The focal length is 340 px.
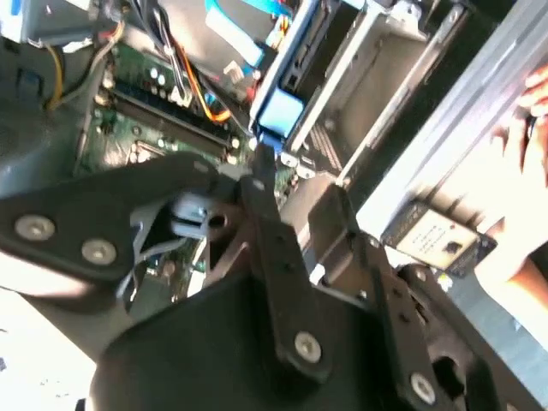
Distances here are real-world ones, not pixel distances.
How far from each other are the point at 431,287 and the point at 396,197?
1.186ft

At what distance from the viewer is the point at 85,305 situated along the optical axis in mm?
64

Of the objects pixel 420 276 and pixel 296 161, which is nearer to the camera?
pixel 420 276

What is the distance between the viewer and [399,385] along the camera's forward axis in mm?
64

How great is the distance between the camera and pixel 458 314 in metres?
0.103

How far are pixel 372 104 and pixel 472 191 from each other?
0.771 feet

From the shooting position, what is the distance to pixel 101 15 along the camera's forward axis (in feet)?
0.882

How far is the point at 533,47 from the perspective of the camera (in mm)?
363

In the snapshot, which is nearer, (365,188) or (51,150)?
(365,188)

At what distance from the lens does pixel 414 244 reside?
47.8 centimetres

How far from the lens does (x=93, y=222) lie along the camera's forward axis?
0.235 ft

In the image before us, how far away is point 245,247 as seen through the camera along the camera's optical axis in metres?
0.092

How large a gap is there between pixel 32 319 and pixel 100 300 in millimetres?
12

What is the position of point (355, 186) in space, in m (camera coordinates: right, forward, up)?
(0.060, 0.245, 0.012)

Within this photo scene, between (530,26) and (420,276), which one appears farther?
(530,26)

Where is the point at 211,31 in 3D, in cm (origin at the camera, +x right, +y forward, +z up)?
(-6.5, 35.2, 18.0)

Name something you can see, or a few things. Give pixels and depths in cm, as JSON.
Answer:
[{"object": "disk", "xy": [278, 112], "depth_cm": 23.6}]

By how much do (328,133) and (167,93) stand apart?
17.9 cm
